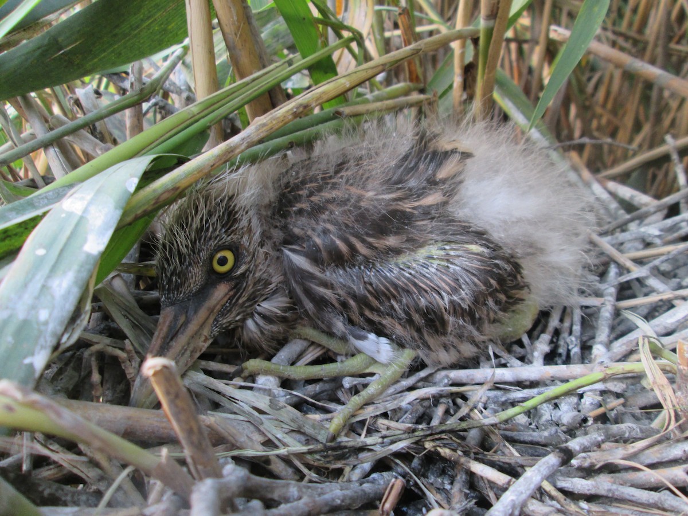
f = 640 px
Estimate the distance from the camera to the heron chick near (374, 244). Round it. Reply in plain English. The z-distance from the camera to the heron chick near (374, 244) is 30 cm.
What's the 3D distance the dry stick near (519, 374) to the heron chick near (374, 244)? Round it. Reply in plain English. The actual distance between the dry stick near (519, 374) and the heron chick near (374, 244) is close to 9 cm.
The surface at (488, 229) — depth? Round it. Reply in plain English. The surface at (488, 229) appears at a camera distance of 30 cm.
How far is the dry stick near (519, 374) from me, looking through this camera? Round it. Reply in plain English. The camera depth at the dry stick near (519, 374) is 29 cm.
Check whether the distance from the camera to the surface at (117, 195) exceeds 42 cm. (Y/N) N.
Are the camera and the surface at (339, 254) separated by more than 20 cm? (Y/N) Y.
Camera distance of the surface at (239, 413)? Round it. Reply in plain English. In camera coordinates, the surface at (239, 413) has a depth of 27 cm.
